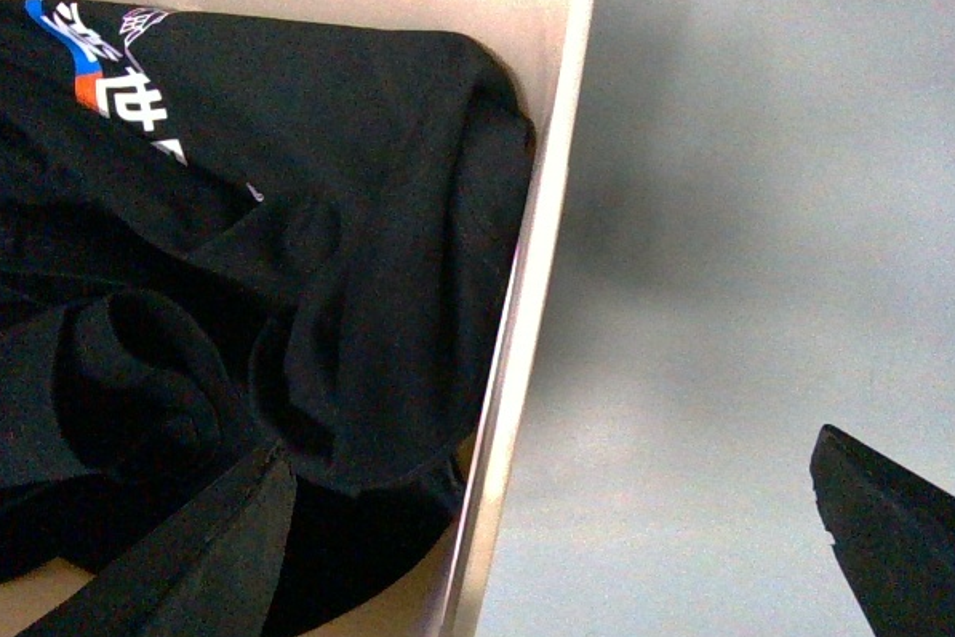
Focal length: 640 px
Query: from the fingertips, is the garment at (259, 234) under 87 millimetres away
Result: Nope
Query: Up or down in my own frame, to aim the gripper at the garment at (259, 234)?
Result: Down
